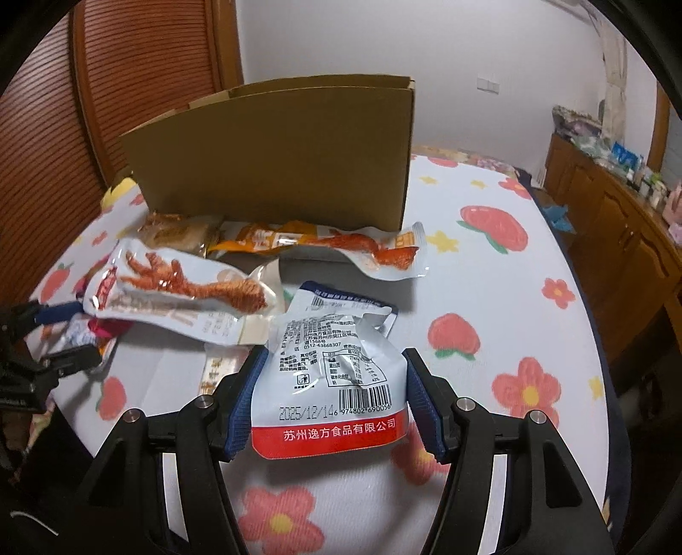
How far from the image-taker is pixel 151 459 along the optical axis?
0.167 ft

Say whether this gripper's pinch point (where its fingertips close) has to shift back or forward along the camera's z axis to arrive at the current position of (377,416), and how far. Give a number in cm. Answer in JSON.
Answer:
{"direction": "back", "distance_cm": 3.7}

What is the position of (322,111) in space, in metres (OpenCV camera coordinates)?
(-0.008, -0.111, 0.144)

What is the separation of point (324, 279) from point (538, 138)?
222.0 cm

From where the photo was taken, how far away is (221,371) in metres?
0.125

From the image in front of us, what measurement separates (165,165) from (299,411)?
256 millimetres

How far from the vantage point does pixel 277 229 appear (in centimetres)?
22.0

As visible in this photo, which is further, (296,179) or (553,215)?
(553,215)

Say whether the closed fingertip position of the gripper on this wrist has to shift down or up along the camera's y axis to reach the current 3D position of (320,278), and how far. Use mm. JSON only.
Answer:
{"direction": "up", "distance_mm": 40}

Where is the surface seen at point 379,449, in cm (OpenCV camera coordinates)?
(2.2, 8.1, 10.8)

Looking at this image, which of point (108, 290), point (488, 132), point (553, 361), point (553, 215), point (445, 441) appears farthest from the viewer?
point (488, 132)

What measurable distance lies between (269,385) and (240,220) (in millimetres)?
191

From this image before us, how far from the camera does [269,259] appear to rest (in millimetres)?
193

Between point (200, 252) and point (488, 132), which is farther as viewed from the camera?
point (488, 132)

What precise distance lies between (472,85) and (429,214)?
189.0 cm

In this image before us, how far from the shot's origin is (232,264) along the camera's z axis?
20.1cm

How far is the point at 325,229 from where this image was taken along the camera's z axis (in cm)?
21.0

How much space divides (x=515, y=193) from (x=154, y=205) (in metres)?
0.463

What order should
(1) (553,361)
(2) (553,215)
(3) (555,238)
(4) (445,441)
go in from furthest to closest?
(2) (553,215) → (3) (555,238) → (1) (553,361) → (4) (445,441)

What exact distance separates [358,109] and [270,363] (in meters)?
0.151

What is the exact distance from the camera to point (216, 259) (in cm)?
20.7

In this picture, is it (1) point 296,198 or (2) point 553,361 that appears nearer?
(2) point 553,361

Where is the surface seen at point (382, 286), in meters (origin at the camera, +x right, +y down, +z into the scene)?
(0.033, 0.003, 0.178)

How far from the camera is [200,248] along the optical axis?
0.636 ft

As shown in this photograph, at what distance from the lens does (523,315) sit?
0.498ft

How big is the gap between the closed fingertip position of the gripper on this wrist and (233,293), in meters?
0.076

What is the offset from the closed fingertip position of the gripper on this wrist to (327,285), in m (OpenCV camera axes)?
(-0.006, -0.035, 0.052)
